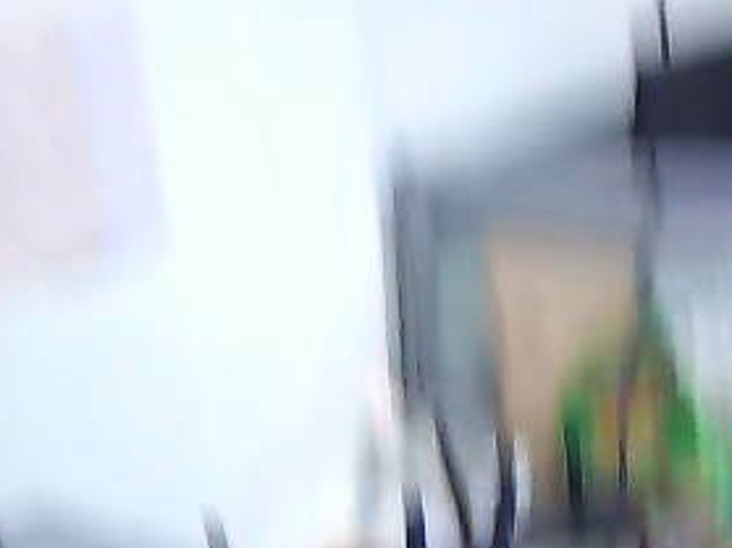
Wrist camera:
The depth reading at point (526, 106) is 1.69 meters.
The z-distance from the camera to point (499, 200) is 1.41 meters.
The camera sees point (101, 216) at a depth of 1.02 meters.
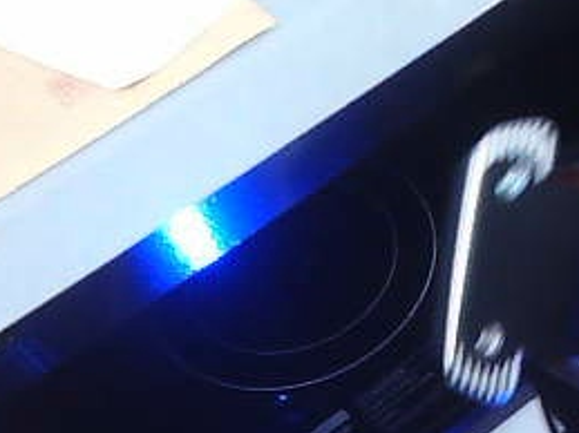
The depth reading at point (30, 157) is 0.31 meters.
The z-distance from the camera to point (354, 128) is 0.30 meters.
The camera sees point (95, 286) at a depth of 0.28 meters.
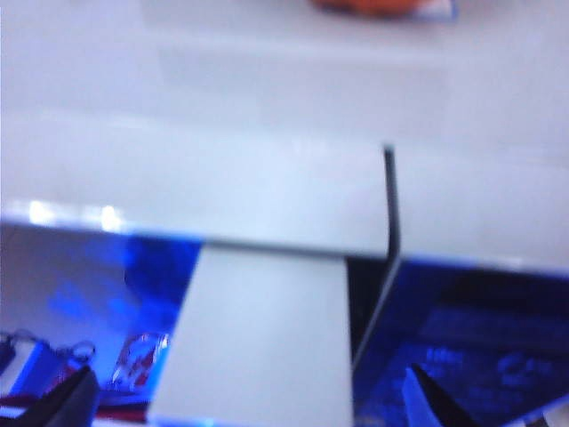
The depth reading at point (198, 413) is 0.07 meters.
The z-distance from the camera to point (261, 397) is 0.07 meters.
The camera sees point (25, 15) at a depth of 0.13 meters.
